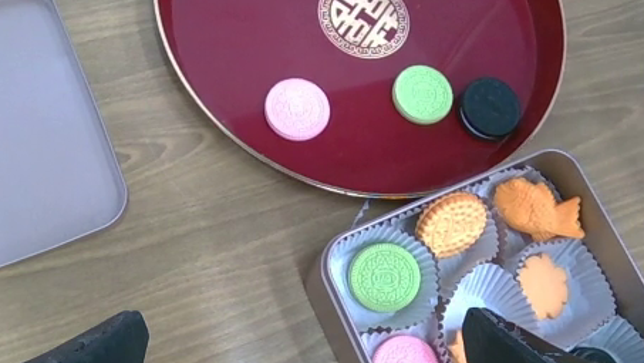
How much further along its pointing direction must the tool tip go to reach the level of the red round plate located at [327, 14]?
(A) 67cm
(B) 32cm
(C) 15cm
B
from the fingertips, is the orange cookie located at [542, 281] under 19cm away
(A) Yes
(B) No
B
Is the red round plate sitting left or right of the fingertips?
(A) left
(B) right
B
